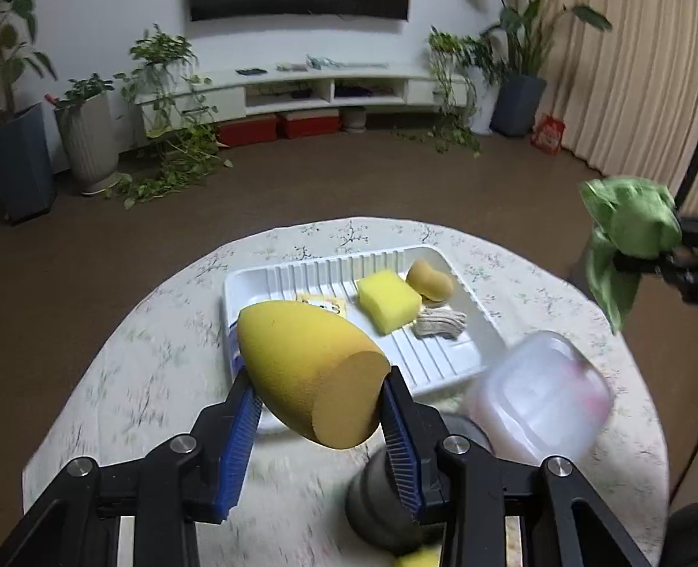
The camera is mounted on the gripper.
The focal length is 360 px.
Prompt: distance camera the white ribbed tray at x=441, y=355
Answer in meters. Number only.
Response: 0.363

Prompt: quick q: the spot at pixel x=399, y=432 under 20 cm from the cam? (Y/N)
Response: Y

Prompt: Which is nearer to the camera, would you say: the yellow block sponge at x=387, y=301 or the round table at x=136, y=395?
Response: round table

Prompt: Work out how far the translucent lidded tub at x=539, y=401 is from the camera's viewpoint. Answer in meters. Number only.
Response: 0.196

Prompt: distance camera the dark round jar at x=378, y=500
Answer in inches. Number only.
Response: 7.3

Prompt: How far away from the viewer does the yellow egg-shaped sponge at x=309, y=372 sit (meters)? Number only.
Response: 0.093

